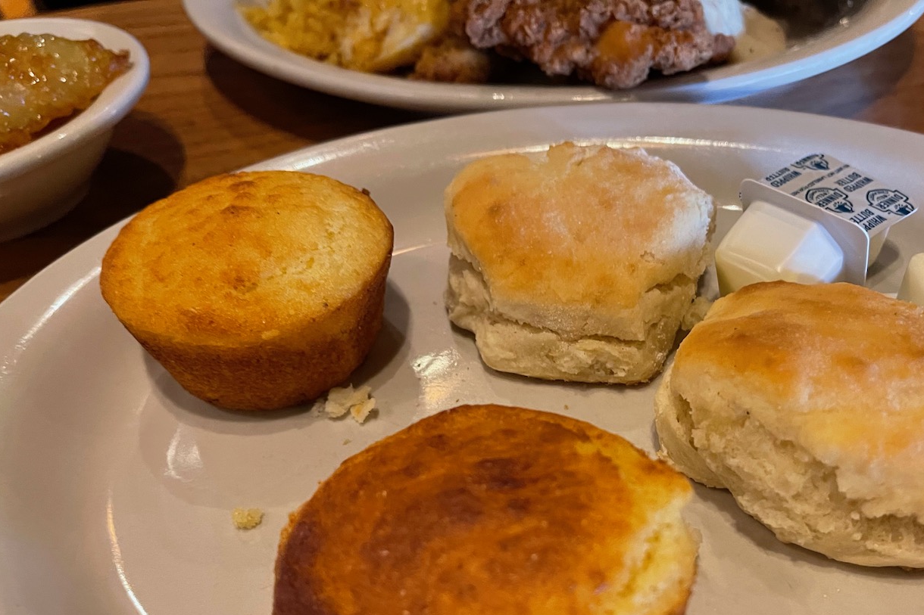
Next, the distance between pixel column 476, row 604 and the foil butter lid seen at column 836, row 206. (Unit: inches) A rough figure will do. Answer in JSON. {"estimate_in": 5}
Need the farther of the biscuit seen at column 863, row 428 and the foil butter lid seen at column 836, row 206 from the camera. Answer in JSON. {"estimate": "foil butter lid"}
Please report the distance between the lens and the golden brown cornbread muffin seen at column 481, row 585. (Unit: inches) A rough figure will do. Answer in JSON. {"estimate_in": 6}
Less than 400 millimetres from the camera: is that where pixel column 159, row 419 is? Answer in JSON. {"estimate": true}
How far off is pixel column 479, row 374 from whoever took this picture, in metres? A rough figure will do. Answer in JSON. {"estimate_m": 0.21}
